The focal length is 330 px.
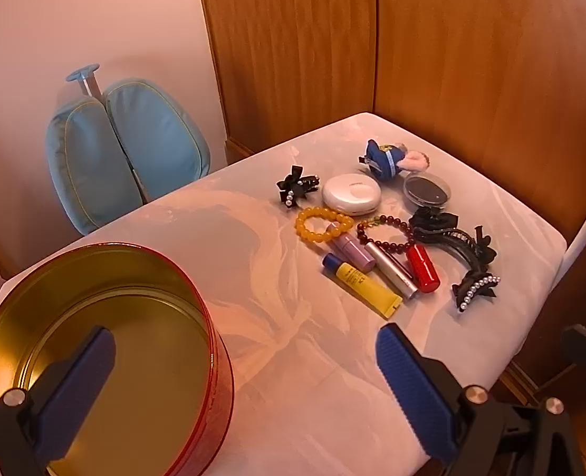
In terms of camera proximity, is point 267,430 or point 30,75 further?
point 30,75

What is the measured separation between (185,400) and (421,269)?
284 millimetres

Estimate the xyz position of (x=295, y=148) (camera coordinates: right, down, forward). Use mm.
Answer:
(6, -158, 560)

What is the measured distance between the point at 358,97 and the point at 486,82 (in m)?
0.306

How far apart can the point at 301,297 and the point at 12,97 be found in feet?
3.545

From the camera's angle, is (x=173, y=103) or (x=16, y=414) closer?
(x=16, y=414)

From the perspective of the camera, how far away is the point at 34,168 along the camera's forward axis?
85.9 centimetres

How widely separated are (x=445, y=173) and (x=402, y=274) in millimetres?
259

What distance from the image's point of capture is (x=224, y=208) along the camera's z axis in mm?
456

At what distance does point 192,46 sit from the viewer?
3.297 ft

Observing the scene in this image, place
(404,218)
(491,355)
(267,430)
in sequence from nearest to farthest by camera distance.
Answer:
(267,430) → (491,355) → (404,218)

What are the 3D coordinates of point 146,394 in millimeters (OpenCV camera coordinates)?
(-140, 158, 271)

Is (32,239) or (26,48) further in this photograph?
(32,239)

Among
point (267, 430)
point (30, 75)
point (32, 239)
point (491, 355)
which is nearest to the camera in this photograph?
point (267, 430)

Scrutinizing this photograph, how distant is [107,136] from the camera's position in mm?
698

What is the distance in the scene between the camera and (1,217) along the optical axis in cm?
84.3

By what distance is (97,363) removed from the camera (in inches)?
3.39

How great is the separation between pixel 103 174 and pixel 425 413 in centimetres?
85.0

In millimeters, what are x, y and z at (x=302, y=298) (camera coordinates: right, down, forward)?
(11, 66, 351)

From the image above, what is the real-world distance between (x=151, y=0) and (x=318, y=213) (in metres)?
0.985

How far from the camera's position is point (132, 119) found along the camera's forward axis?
0.725 m

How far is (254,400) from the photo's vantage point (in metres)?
0.272

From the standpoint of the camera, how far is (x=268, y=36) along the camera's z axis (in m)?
0.780
